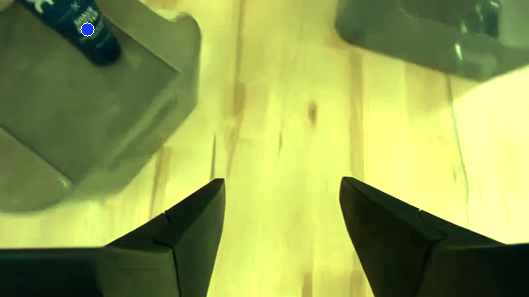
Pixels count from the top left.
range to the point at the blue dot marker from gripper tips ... 18.0 cm
